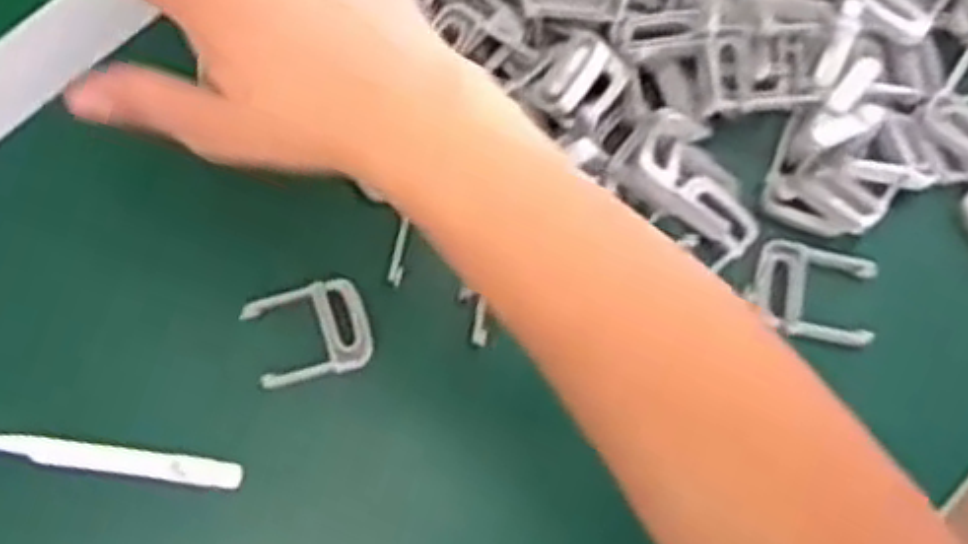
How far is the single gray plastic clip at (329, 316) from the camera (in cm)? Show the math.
Edges: (258, 380), (374, 344)
True size ≈ 5.1 cm
Apparent size = √((374 - 258)² + (380 - 344)²) = 121 px
Focal length ≈ 1220 px
Distance = focal length · true size / apparent size = 1220 · 5.1 / 121 = 51.4 cm
